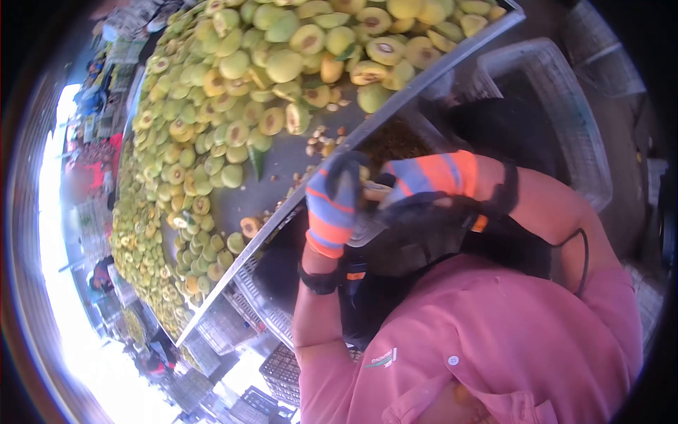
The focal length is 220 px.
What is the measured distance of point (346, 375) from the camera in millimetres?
259

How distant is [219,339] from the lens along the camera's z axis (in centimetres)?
121.3

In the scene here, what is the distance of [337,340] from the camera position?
358 mm

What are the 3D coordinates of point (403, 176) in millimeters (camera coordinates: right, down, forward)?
(68, -56, 241)

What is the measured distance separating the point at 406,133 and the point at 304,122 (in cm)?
39.6

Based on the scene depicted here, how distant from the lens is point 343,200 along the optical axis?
0.826ft

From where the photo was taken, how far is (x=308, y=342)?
1.106 feet

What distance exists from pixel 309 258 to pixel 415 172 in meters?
0.186

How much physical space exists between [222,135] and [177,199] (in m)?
0.285

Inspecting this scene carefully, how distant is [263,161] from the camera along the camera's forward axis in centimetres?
44.6

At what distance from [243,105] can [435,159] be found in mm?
410

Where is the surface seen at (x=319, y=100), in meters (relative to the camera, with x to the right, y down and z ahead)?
(-0.044, -0.223, 0.344)

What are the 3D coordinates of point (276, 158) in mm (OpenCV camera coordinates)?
(-147, -142, 437)

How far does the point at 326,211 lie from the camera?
26.0cm

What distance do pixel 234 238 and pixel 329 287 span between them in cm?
32.6

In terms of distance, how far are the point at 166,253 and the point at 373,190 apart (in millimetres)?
1093

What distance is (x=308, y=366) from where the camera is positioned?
0.295 m

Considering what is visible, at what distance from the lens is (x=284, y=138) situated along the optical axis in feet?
1.391
